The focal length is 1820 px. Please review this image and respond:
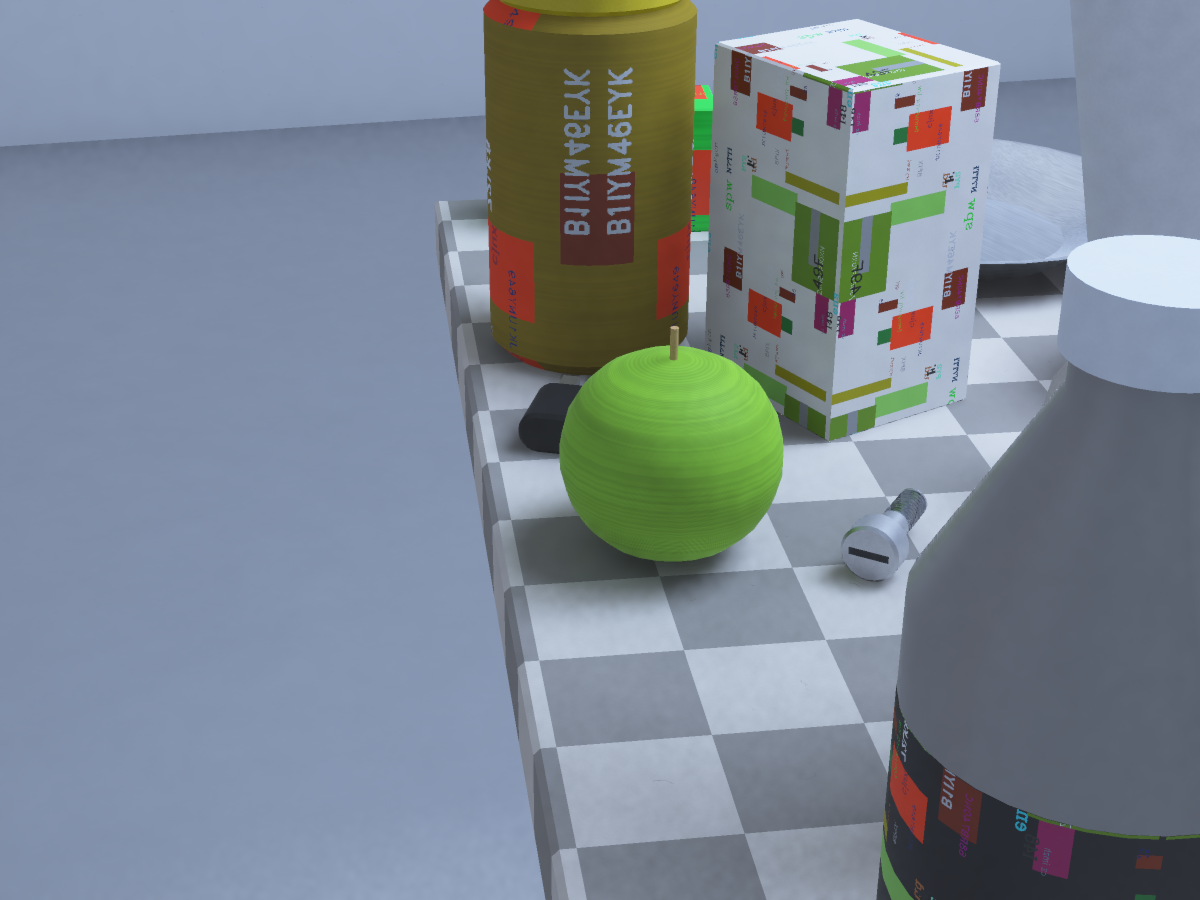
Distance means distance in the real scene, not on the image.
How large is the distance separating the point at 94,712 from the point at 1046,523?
156.8 centimetres

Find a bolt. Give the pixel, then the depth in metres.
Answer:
(882, 538), 0.551 metres

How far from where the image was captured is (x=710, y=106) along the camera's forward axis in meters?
0.818

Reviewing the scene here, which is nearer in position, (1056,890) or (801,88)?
(1056,890)

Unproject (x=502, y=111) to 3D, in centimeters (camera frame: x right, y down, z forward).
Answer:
(-3.5, -12.3, 66.1)

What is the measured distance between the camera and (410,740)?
66.37 inches

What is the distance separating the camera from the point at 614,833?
45.1 centimetres

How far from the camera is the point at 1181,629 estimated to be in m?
0.264

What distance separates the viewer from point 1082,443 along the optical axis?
270 mm

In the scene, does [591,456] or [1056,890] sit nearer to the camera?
[1056,890]

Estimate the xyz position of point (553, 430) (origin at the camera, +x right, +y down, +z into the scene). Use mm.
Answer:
(-16, -7, 631)

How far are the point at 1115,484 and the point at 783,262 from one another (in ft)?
1.253

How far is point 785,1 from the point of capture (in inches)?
139.83

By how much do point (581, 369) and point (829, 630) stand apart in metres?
0.192

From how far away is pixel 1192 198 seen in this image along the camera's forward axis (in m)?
0.364

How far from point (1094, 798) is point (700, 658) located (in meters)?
0.255

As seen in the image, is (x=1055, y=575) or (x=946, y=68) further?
(x=946, y=68)

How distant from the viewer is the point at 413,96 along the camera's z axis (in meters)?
3.455
